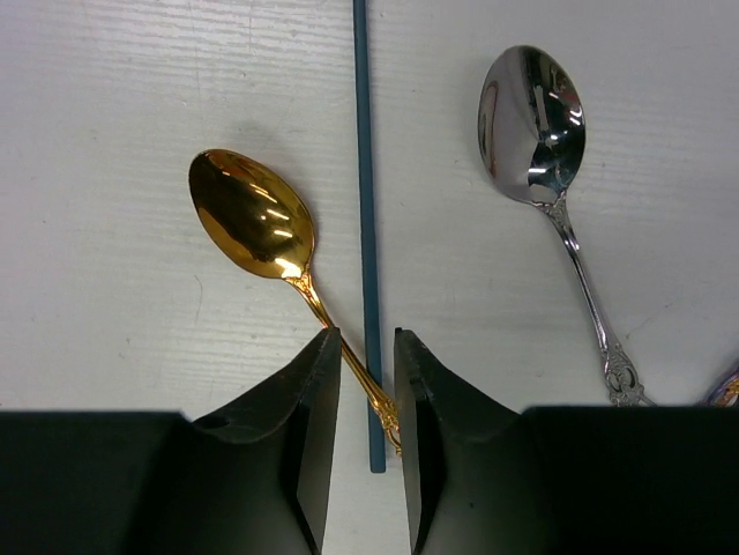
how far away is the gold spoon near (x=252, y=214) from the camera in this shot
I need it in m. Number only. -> 0.152
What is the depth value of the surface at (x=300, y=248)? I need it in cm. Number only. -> 16.1
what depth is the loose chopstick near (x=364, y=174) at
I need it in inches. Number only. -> 6.3
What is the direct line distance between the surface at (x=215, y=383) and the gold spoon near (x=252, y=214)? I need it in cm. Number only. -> 7.9
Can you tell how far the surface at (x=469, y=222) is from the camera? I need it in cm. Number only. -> 16.4
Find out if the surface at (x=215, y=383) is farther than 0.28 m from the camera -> No.
